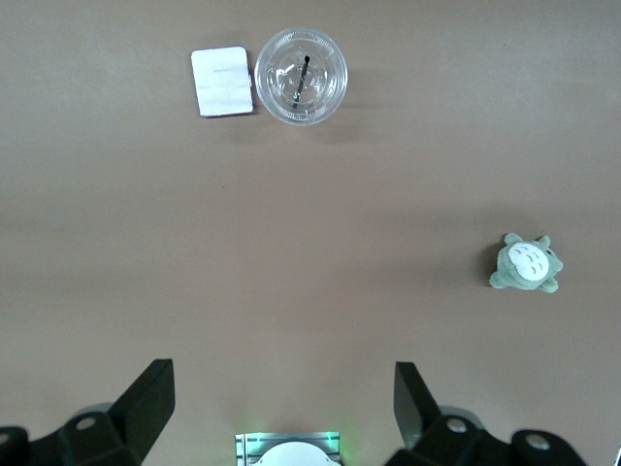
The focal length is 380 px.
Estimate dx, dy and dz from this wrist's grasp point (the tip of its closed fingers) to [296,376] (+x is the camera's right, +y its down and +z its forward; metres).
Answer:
(-0.019, 0.192, 0.502)

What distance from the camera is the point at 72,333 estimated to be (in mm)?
623

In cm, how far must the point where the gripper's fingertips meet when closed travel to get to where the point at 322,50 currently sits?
34.5

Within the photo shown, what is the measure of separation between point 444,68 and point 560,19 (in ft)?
0.565

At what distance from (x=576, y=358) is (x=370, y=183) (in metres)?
0.512

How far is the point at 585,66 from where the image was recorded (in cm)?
54.4

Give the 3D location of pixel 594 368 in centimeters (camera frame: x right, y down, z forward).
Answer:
(52.2, 24.8, 69.0)

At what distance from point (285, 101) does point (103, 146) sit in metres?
0.307

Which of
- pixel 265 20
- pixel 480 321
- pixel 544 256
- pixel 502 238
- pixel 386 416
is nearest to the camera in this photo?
pixel 265 20

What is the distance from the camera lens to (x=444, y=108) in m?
0.551

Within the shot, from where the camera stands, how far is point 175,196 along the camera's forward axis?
0.569 metres

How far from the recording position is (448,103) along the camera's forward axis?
550 millimetres

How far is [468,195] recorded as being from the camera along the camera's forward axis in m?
0.589

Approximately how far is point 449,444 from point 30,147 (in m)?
0.653

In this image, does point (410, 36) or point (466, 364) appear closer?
point (410, 36)

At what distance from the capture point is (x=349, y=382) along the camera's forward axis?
676 mm

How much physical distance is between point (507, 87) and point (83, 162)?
2.079 ft

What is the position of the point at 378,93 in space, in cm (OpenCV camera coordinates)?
(9.5, -20.4, 54.1)

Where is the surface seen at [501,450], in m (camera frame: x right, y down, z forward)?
(0.051, 0.058, 0.100)

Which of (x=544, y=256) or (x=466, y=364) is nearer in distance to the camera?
(x=544, y=256)

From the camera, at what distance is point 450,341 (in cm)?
66.1

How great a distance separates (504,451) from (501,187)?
56.2cm

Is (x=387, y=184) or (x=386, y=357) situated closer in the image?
(x=387, y=184)

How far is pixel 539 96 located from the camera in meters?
0.552

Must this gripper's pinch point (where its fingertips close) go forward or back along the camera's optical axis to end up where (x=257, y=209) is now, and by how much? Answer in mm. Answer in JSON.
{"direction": "forward", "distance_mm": 416}

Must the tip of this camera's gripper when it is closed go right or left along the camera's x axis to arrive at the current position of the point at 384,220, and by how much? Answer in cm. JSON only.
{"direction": "right", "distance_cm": 12.4}

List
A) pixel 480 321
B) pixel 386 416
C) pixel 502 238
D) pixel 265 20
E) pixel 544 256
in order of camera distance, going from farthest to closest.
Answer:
pixel 386 416
pixel 480 321
pixel 502 238
pixel 544 256
pixel 265 20
